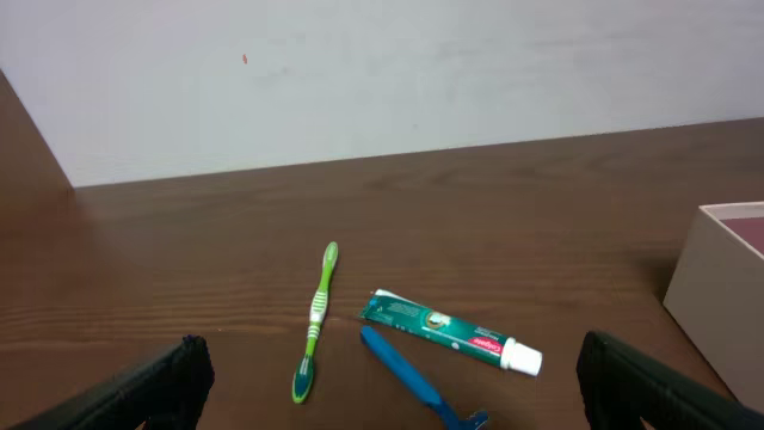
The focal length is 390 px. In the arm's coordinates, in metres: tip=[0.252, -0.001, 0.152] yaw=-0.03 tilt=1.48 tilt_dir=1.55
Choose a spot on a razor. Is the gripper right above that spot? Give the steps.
Razor: pixel (412, 380)
Going straight down, the gripper lands: below the image
Error right in the image ≈ 0.006 m
Error up in the image ≈ 0.097 m
Image right, in the arm's axes = (cos(yaw), sin(yaw)) = (cos(-0.03), sin(-0.03)) = (1.000, -0.030)
Image up, in the arm's axes = (-sin(yaw), cos(yaw)) = (0.030, 1.000)
Move = error right × image right + error up × image up = 0.006 × (1.000, -0.030) + 0.097 × (0.030, 1.000) = (0.009, 0.097) m
New position = tip + move = (0.252, -0.001) + (0.009, 0.097) = (0.261, 0.096) m
Length of the move = √(0.009² + 0.097²) = 0.097 m
Lined up (within 0.02 m)? 0.097 ≥ 0.02, so no
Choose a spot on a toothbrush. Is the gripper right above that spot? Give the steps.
Toothbrush: pixel (316, 324)
Going straight down, the gripper lands: below the image
Error right in the image ≈ -0.069 m
Error up in the image ≈ 0.161 m
Image right, in the arm's axes = (cos(yaw), sin(yaw)) = (cos(-0.03), sin(-0.03)) = (1.000, -0.030)
Image up, in the arm's axes = (-sin(yaw), cos(yaw)) = (0.030, 1.000)
Move = error right × image right + error up × image up = -0.069 × (1.000, -0.030) + 0.161 × (0.030, 1.000) = (-0.064, 0.163) m
New position = tip + move = (0.252, -0.001) + (-0.064, 0.163) = (0.188, 0.162) m
Length of the move = √((-0.064)² + 0.163²) = 0.175 m
Lined up (within 0.02 m)? 0.175 ≥ 0.02, so no
